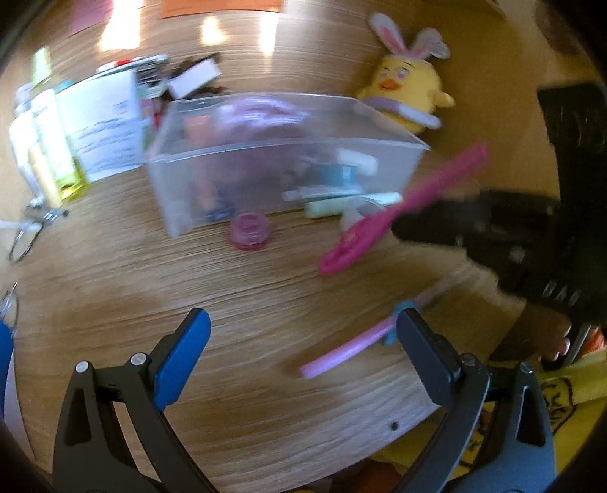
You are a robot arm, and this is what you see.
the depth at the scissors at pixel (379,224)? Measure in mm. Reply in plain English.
Roughly 132 mm from the viewpoint.
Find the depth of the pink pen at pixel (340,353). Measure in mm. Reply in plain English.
The pink pen at pixel (340,353) sits about 129 mm away.
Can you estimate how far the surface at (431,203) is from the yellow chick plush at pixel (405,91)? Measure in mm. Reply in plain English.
About 341 mm apart.
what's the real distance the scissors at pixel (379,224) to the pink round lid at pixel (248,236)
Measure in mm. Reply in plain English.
That's roughly 98 mm.
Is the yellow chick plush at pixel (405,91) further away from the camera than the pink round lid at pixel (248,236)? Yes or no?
Yes.
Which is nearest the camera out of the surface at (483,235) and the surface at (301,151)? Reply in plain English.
The surface at (483,235).
